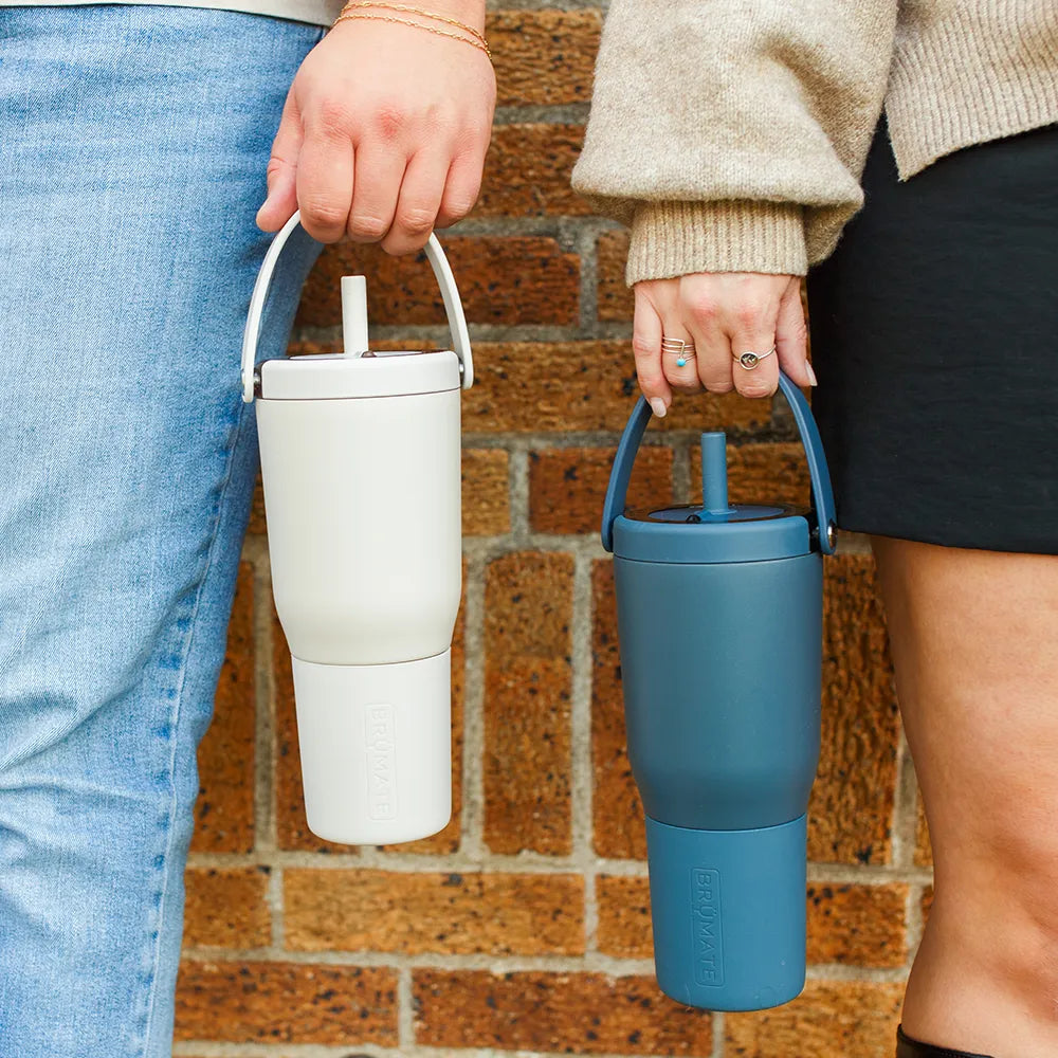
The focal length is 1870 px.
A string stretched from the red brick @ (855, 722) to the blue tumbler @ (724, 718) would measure 24.7 centimeters.
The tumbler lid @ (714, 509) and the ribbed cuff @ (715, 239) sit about 15.2 centimeters from each other.
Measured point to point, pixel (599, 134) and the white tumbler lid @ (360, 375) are 15.8 centimeters apart.
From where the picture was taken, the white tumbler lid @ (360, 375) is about 86.9 centimeters away.
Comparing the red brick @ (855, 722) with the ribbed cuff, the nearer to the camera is the ribbed cuff.
